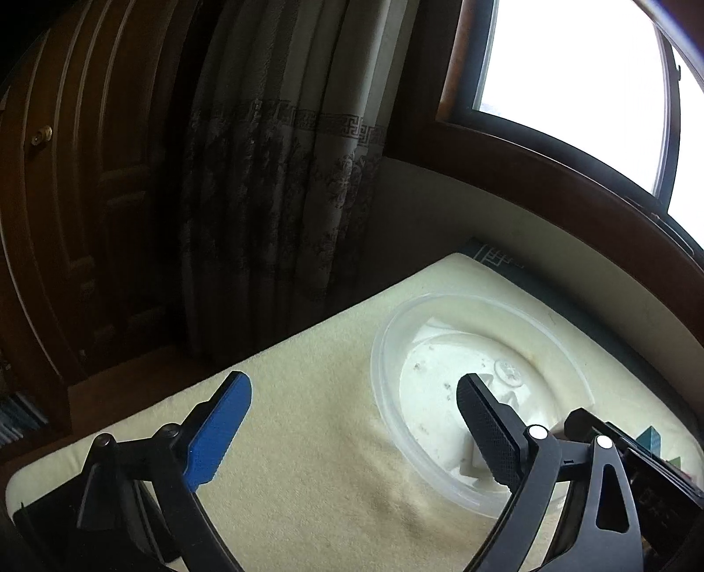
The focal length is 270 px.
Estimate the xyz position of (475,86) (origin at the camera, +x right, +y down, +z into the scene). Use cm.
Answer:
(28.1, -48.3, 42.6)

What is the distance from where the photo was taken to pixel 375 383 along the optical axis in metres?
0.160

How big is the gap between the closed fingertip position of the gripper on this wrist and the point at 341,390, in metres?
0.064

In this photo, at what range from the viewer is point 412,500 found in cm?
12.5

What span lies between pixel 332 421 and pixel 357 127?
504mm

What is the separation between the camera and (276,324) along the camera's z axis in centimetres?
78.2

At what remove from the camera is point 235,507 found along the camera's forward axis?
10.4 cm

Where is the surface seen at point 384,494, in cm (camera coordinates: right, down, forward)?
(1.9, 11.6, 12.7)

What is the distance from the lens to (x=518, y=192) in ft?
1.312

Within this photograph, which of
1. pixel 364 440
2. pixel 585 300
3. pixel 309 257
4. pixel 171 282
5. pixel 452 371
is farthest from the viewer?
pixel 171 282

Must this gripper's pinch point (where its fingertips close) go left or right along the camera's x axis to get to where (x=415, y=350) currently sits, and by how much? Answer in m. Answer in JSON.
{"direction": "right", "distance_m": 0.056}

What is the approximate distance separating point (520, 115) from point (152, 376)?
1.434 metres

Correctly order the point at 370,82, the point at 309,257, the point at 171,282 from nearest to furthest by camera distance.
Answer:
1. the point at 370,82
2. the point at 309,257
3. the point at 171,282

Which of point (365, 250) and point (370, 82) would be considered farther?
point (365, 250)

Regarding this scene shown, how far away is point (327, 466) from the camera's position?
138mm

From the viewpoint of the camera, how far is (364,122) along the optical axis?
0.463 meters

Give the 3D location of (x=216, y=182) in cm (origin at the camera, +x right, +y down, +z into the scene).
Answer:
(-34.3, -28.9, 57.2)

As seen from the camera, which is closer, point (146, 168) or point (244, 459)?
point (244, 459)

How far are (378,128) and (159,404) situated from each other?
599 mm

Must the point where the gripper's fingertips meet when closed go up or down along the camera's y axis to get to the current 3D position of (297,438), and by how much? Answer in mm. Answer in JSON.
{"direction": "down", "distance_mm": 53}

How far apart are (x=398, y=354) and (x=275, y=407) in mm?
105

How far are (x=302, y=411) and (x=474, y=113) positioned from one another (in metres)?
0.656

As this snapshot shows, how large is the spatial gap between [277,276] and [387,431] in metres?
0.597

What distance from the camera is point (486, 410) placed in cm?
7.9

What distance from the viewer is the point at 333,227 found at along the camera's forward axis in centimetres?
56.6

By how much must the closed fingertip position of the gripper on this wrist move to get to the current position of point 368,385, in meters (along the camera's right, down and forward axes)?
(0.012, 0.030, 0.063)

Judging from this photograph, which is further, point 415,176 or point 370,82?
point 415,176
